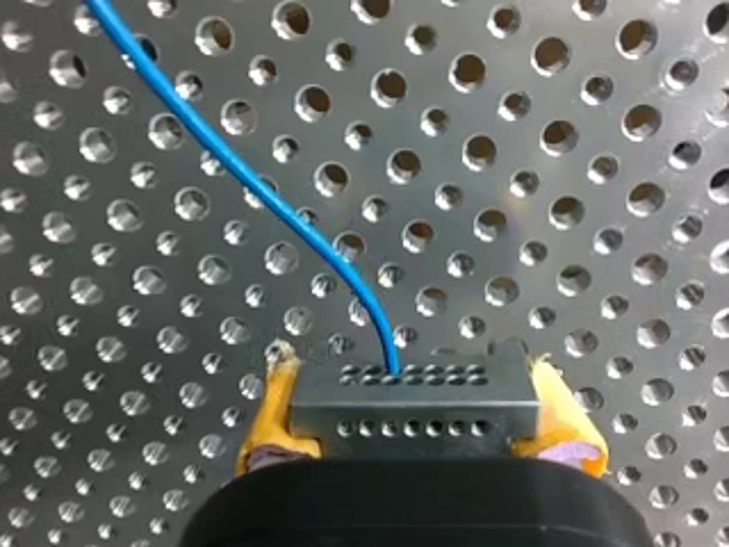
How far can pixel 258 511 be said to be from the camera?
7.9 cm

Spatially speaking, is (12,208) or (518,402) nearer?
(518,402)

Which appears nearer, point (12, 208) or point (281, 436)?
point (281, 436)

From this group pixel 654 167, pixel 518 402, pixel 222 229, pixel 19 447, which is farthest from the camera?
pixel 19 447

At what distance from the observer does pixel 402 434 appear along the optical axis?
0.366 ft

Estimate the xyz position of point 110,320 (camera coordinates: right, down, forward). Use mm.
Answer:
(-77, 14, 212)

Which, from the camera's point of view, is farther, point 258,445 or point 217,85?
point 217,85

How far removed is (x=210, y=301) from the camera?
20.5cm

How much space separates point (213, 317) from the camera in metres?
0.208

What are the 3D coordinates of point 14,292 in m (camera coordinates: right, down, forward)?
(-0.105, 0.006, 0.213)

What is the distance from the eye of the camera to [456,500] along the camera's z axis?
0.079 meters

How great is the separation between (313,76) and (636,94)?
0.080m

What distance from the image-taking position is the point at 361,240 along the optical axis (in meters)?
0.198

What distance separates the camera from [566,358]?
0.199 meters

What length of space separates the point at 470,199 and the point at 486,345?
0.148 ft

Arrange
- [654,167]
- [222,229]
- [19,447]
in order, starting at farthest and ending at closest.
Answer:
[19,447] → [222,229] → [654,167]

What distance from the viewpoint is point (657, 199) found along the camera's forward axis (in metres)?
0.179

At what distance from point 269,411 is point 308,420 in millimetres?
11

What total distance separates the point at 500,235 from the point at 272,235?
6.4 centimetres

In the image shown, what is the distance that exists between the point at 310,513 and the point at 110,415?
0.555ft

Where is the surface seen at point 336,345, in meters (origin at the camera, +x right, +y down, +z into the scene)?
(-0.009, 0.022, 0.210)

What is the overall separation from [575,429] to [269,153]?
111mm

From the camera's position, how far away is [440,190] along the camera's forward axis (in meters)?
0.183
